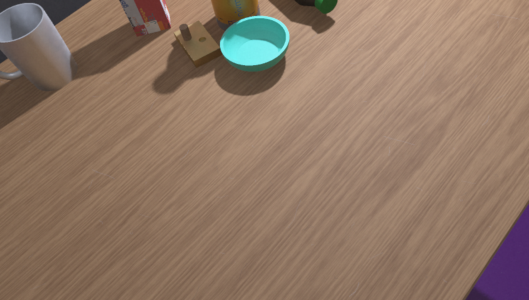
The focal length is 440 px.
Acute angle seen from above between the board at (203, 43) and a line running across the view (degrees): 60
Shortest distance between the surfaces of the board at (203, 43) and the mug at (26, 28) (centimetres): 14.9
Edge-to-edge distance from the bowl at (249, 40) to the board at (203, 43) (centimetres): 0.9
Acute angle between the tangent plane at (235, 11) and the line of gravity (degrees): 0
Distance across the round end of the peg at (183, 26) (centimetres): 1.2
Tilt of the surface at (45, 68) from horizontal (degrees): 87
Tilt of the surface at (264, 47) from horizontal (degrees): 0
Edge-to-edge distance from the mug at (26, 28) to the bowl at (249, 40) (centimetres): 21.8
